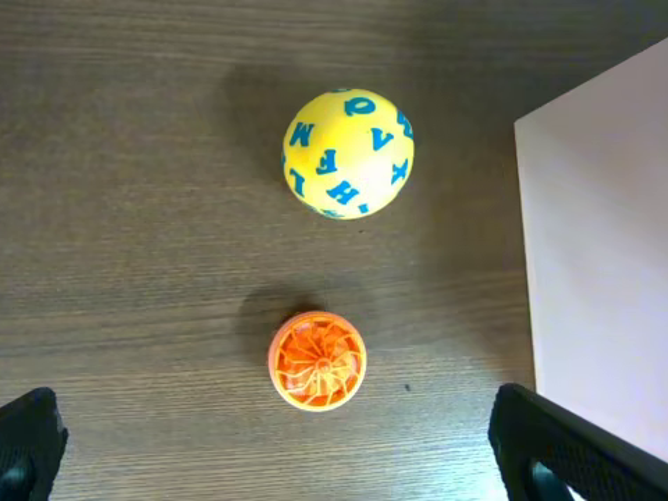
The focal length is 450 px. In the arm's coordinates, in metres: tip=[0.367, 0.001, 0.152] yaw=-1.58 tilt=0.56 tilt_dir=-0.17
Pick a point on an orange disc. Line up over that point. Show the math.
Orange disc: at (317, 350)
Spot straight below the gripper: (249, 337)
Gap right in the picture ≈ 0.034 m
Gap up in the picture ≈ -0.004 m
Picture right, in the arm's axes = (cos(yaw), sin(yaw)) = (cos(-1.58), sin(-1.58)) = (-0.009, -1.000)
Picture up, in the arm's axes = (-sin(yaw), cos(yaw)) = (1.000, -0.009)
Move = gap right × picture right + gap up × picture up = 0.034 × (-0.009, -1.000) + (-0.004) × (1.000, -0.009) = (-0.004, -0.034) m
Target = tip + move = (0.367, 0.001) + (-0.004, -0.034) = (0.363, -0.033) m
Distance to move = √((-0.004)² + (-0.034)²) = 0.034 m
Lined up before moving (within 0.02 m)? 0.034 ≥ 0.02, so no
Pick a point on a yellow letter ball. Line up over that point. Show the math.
Yellow letter ball: at (350, 146)
Spot straight below the gripper: (249, 337)
Gap right in the picture ≈ 0.041 m
Gap up in the picture ≈ 0.090 m
Picture right, in the arm's axes = (cos(yaw), sin(yaw)) = (cos(-1.58), sin(-1.58)) = (-0.009, -1.000)
Picture up, in the arm's axes = (-sin(yaw), cos(yaw)) = (1.000, -0.009)
Move = gap right × picture right + gap up × picture up = 0.041 × (-0.009, -1.000) + 0.090 × (1.000, -0.009) = (0.090, -0.042) m
Target = tip + move = (0.367, 0.001) + (0.090, -0.042) = (0.457, -0.041) m
Distance to move = √(0.090² + (-0.042)²) = 0.099 m
Lined up before moving (within 0.02 m)? 0.099 ≥ 0.02, so no
